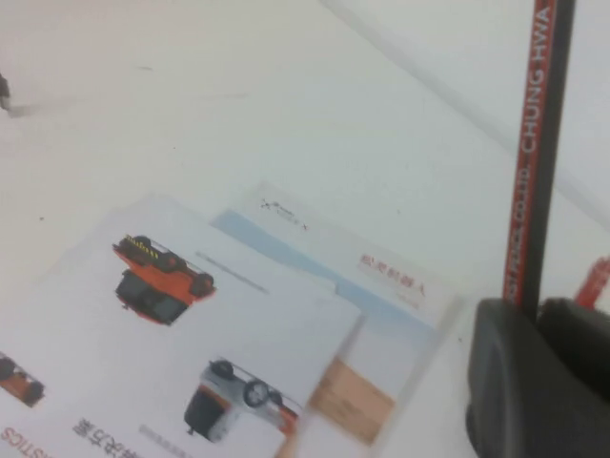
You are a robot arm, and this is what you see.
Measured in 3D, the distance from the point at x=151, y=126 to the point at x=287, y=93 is 0.184 meters.
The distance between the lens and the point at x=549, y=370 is 0.082 meters.
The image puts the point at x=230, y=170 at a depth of 0.570 meters.
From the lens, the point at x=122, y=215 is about 0.498 meters away.
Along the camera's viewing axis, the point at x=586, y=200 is 0.649 meters out.
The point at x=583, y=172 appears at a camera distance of 0.638 meters.
